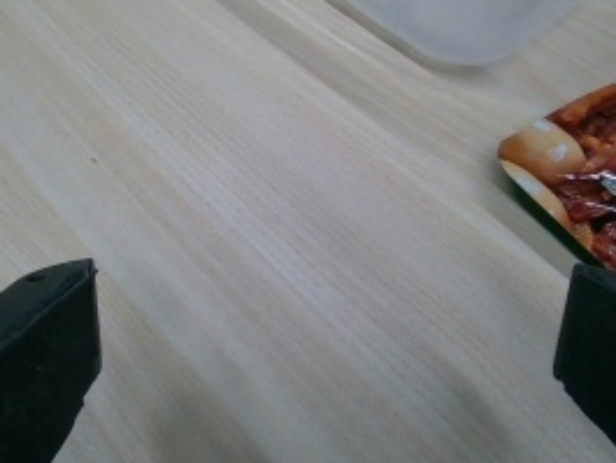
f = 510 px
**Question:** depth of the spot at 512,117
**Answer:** 16.2 centimeters, roughly.

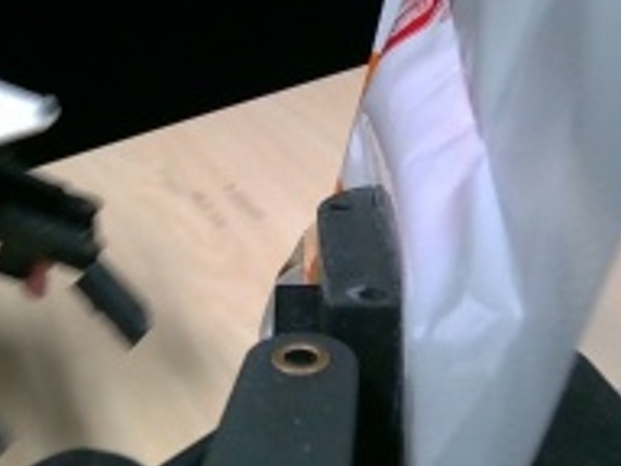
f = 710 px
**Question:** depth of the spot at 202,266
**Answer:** 44.6 centimeters, roughly.

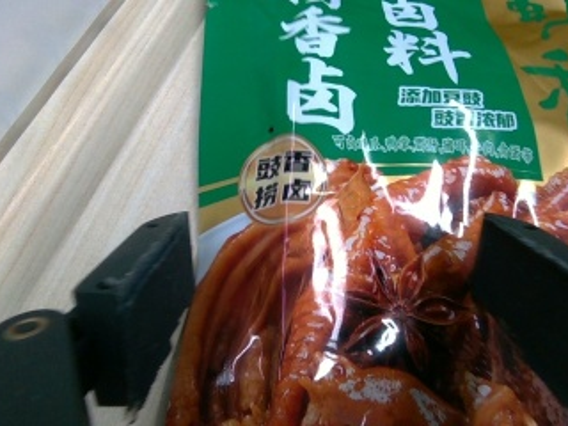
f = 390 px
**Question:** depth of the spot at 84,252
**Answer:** 11.0 centimeters, roughly.

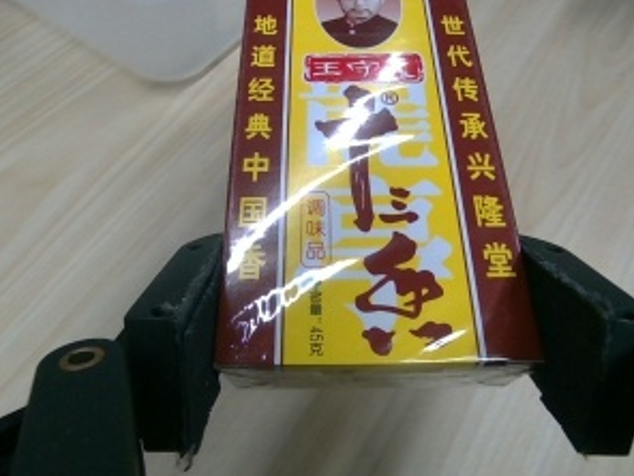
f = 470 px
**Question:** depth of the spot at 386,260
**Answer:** 8.3 centimeters, roughly.

